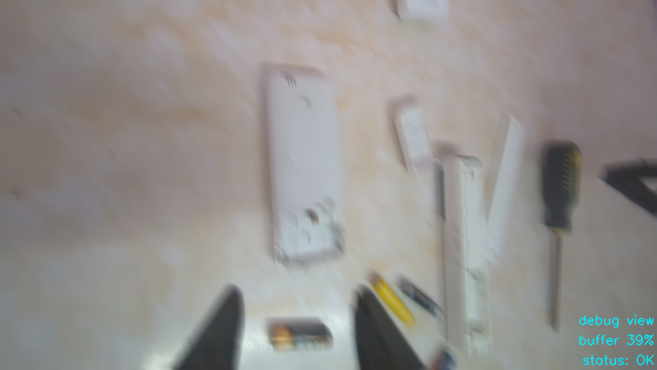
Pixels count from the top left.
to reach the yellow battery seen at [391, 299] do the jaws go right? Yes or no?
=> yes
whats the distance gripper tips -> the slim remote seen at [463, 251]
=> 7.6 inches
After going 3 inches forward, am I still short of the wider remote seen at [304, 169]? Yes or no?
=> yes
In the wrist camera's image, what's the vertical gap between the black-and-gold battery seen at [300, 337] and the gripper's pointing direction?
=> down 3.8 inches
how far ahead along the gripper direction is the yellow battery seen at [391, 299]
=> 3.0 inches
